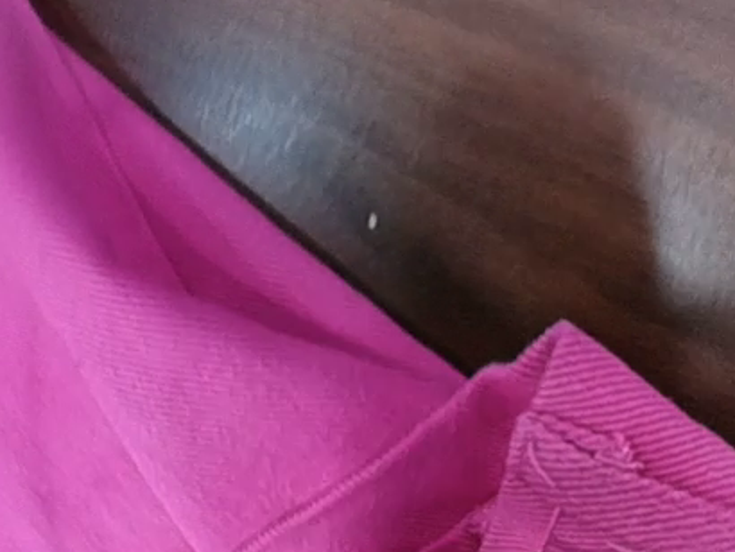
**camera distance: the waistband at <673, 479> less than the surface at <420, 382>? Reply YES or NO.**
YES

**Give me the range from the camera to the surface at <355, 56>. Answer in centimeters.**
The camera is 11.4 centimeters from the surface at <355, 56>.

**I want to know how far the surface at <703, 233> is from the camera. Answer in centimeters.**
Around 9.4 centimeters.

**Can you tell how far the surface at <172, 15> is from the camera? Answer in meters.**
Roughly 0.128 meters from the viewpoint.

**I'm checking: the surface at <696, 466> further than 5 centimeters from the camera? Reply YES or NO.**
YES

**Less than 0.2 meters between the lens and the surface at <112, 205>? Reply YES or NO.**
YES

